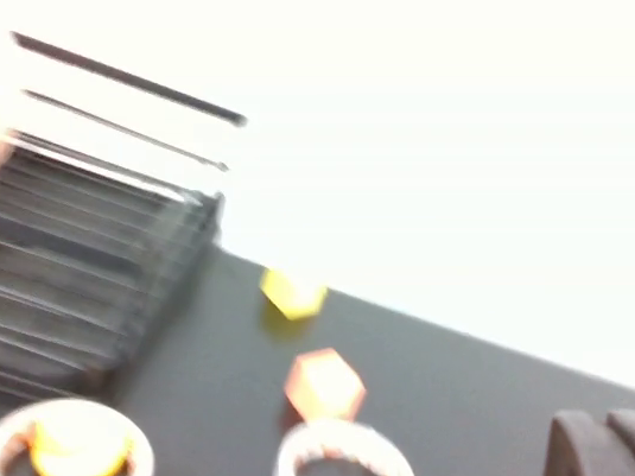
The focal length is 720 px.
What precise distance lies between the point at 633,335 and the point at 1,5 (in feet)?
2.239

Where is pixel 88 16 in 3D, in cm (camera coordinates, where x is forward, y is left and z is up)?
(68.2, 21.2, 20.5)

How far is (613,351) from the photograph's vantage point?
721mm

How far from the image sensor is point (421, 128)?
668 millimetres

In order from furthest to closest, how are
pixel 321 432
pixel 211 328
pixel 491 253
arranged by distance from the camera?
pixel 491 253, pixel 211 328, pixel 321 432

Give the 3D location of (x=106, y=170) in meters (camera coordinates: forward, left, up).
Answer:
(0.743, 0.216, 0.069)

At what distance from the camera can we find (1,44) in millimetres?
578

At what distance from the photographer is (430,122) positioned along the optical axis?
2.181ft

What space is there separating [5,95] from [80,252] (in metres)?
0.225

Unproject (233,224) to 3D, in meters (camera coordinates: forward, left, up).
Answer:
(0.743, 0.087, 0.013)

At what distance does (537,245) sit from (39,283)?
17.53 inches

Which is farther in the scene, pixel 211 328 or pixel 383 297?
pixel 383 297

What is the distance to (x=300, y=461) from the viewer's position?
19.23 inches

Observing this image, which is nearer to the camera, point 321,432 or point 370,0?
point 321,432

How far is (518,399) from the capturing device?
2.100 feet

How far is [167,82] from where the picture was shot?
697 mm

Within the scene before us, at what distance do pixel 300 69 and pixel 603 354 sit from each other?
1.344 ft

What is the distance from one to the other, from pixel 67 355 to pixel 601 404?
48.0 cm

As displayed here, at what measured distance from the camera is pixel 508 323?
727 millimetres

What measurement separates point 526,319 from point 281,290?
0.840 ft

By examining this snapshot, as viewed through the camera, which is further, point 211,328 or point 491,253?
point 491,253

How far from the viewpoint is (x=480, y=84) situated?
643 millimetres

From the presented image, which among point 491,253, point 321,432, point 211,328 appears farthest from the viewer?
point 491,253
